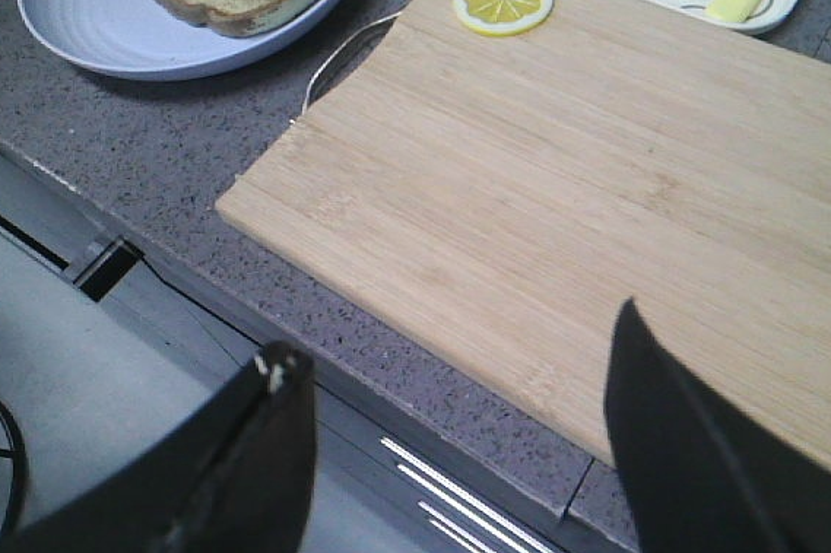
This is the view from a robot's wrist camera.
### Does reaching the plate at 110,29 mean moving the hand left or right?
The answer is left.

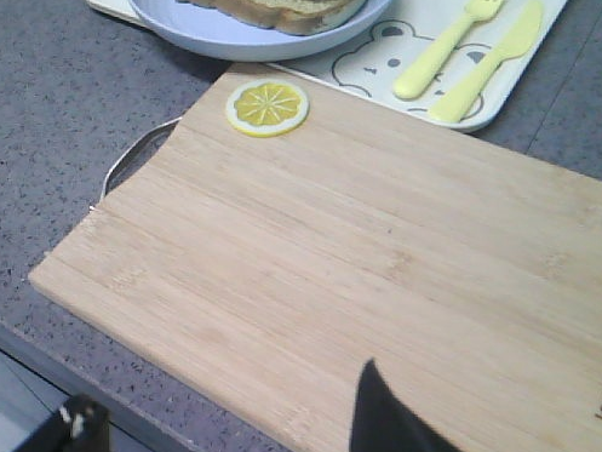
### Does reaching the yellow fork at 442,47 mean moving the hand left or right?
The answer is right.

